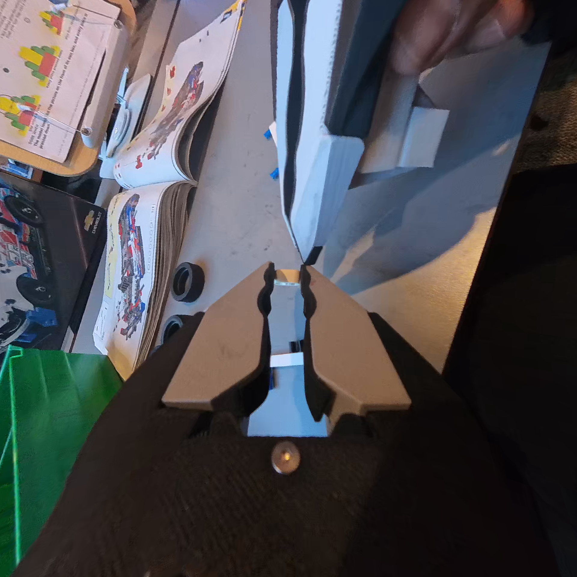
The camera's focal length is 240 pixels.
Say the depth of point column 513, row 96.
12 cm.

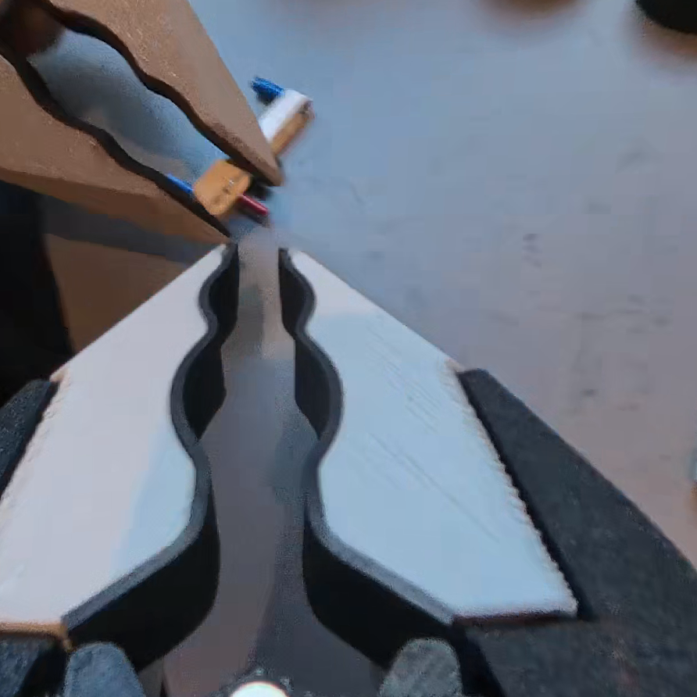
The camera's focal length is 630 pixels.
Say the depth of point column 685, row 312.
18 cm.

